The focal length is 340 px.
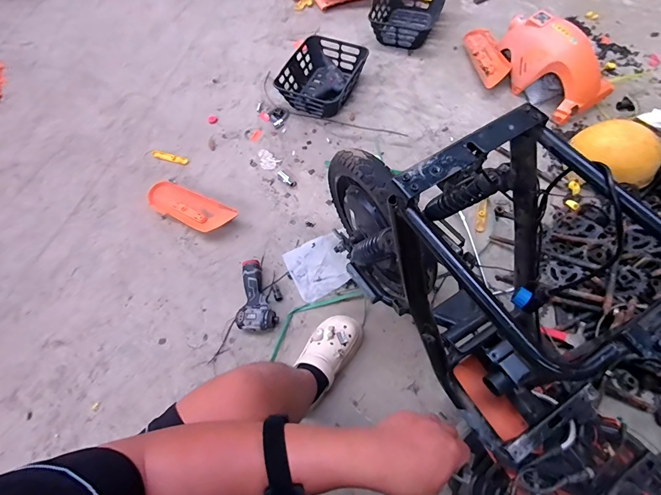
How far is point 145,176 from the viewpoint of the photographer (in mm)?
1288

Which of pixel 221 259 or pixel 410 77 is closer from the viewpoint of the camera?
pixel 221 259

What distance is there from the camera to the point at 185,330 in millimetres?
1028

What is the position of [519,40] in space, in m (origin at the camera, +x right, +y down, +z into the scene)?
(0.712, -0.779, 1.294)

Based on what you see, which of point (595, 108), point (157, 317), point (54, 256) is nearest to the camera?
point (157, 317)

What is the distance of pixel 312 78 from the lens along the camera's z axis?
58.05 inches

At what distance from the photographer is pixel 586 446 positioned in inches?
23.93

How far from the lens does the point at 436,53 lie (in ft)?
5.048

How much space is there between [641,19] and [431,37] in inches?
38.26

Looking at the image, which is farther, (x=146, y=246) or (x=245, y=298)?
(x=146, y=246)

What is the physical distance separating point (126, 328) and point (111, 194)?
0.528 m

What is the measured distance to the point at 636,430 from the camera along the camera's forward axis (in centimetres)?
89.2

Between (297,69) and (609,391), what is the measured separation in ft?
4.921

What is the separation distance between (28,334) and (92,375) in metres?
0.282

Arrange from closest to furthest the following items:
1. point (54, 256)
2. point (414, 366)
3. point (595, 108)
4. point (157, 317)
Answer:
1. point (414, 366)
2. point (157, 317)
3. point (54, 256)
4. point (595, 108)

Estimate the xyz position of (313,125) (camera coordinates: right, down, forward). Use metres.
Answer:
(-0.069, -0.480, 1.354)

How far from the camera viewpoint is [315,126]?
135.1 centimetres

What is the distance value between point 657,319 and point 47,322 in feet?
4.646

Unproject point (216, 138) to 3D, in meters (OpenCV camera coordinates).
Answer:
(-0.448, -0.431, 1.357)

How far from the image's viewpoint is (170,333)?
1.031 m

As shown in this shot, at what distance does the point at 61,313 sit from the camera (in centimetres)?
107.8

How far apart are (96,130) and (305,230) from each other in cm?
100.4
